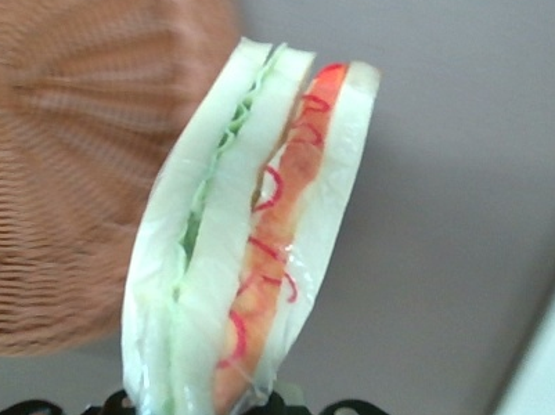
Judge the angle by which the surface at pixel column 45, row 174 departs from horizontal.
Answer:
About 0°
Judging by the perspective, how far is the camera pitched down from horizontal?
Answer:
About 73°
